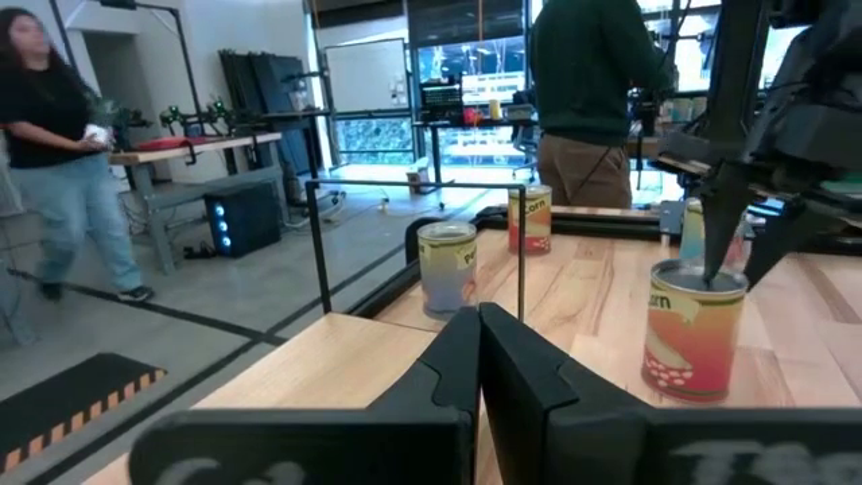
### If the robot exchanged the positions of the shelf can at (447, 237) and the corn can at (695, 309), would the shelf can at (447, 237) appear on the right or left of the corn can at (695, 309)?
Right

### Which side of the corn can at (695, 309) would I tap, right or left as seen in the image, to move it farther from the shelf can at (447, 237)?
Left

